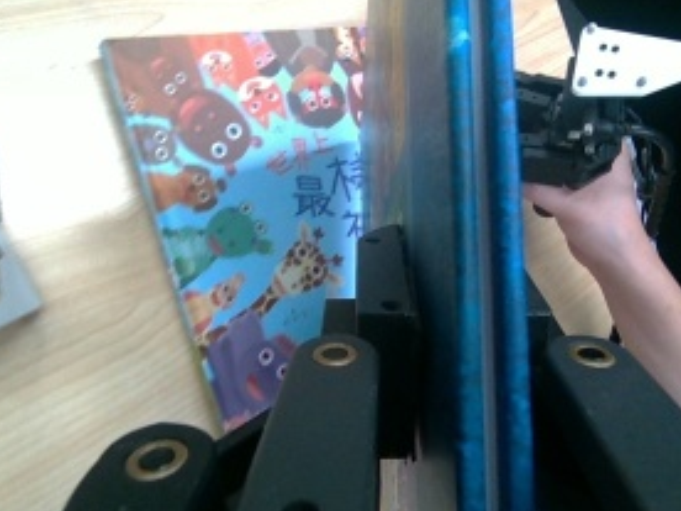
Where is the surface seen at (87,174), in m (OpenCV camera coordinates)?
(-0.143, -0.046, 0.311)

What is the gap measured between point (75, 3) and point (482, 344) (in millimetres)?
341

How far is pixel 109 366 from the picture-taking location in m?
0.307

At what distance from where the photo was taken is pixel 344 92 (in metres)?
0.379

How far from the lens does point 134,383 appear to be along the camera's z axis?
31.2cm

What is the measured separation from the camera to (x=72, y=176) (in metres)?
0.307

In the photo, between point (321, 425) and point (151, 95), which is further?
point (151, 95)

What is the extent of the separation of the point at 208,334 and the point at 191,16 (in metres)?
0.205

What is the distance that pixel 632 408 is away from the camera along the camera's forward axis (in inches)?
2.38

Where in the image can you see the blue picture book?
(470, 216)

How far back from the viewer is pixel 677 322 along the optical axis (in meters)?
0.383

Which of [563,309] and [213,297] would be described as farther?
[563,309]

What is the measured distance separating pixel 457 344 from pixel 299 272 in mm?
284

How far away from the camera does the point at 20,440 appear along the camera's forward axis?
28.3cm

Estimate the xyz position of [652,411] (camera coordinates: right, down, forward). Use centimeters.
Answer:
(3.7, 1.8, 6.0)

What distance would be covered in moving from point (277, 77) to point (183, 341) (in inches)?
7.03

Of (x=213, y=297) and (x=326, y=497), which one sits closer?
(x=326, y=497)

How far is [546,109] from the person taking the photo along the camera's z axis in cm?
37.1
